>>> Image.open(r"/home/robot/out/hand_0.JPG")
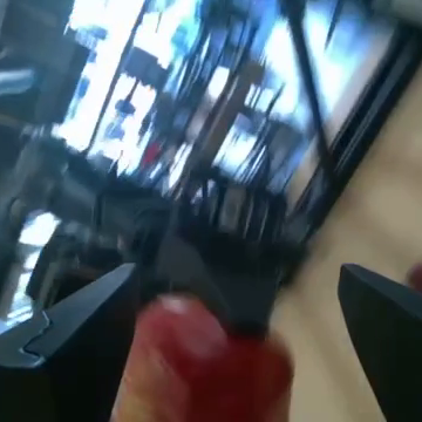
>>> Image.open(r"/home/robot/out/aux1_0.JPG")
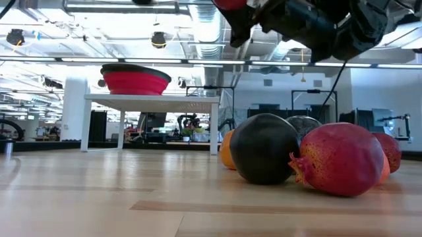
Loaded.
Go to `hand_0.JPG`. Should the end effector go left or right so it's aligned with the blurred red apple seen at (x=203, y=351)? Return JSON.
{"result": "left"}
